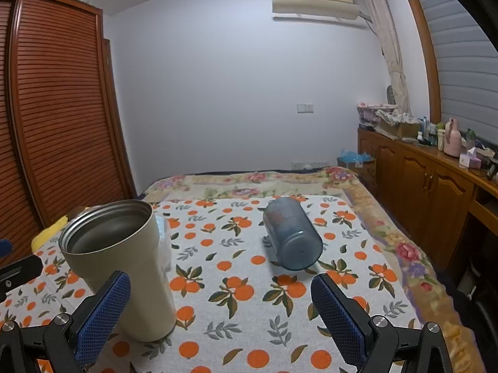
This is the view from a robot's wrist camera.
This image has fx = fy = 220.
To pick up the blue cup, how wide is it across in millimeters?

58 millimetres

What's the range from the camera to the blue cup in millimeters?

253 millimetres

